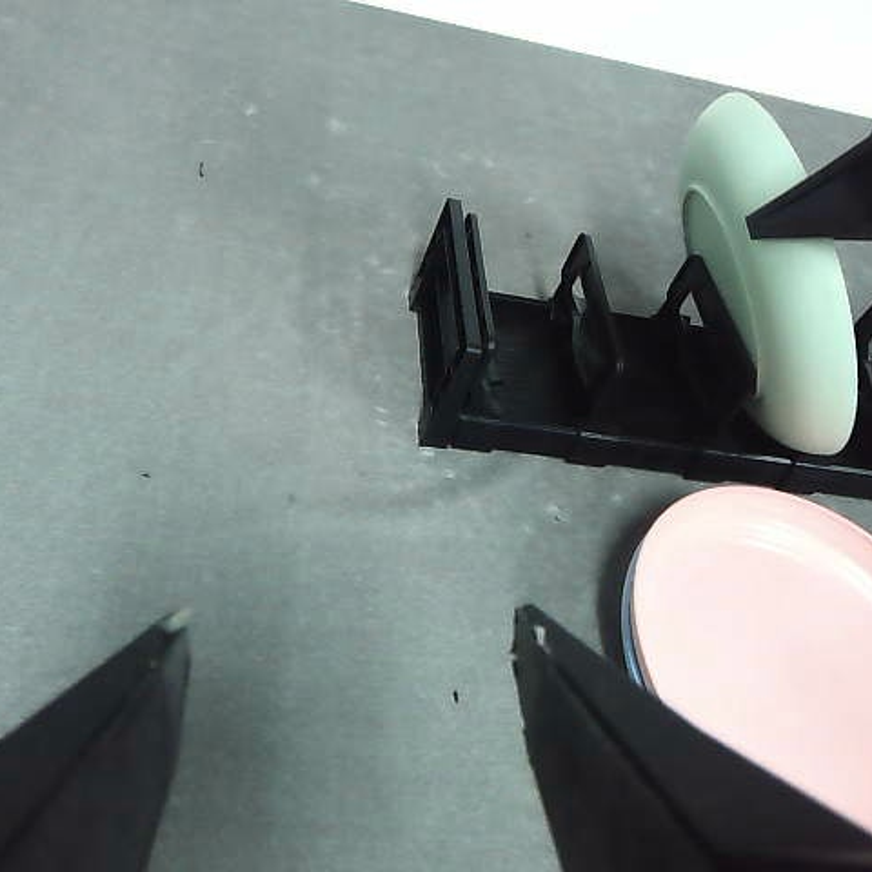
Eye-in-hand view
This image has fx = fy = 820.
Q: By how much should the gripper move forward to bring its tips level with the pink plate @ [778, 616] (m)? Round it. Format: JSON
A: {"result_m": 0.27}
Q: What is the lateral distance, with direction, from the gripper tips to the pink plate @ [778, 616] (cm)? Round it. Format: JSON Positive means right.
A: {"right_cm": 22}
